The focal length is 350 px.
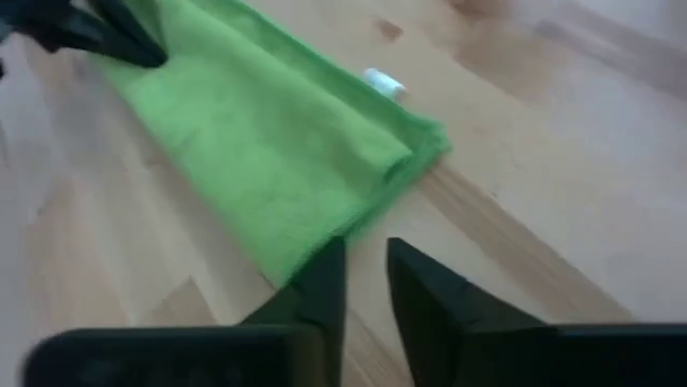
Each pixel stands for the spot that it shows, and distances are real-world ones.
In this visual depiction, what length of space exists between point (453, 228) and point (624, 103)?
0.09m

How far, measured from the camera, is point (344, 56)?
0.684ft

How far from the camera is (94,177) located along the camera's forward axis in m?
0.24

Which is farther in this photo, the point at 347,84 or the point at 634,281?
the point at 347,84

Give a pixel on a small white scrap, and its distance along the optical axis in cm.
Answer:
(383,83), 18.8 cm

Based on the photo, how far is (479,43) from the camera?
0.600 feet

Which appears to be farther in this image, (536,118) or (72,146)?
(72,146)

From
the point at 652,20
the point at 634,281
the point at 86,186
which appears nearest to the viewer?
the point at 634,281

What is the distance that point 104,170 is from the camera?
0.24m

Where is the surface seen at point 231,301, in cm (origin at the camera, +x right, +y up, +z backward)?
(-5.5, -5.3, -17.2)

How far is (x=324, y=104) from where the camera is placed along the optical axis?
7.25 inches

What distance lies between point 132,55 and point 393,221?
8.41 inches

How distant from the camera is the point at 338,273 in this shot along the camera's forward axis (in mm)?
80

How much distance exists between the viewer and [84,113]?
27.0 cm

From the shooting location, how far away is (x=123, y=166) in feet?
0.77

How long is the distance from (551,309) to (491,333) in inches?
4.16

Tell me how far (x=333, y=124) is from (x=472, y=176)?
0.237ft

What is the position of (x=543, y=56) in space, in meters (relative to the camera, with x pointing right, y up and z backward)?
(0.098, 0.067, -0.169)
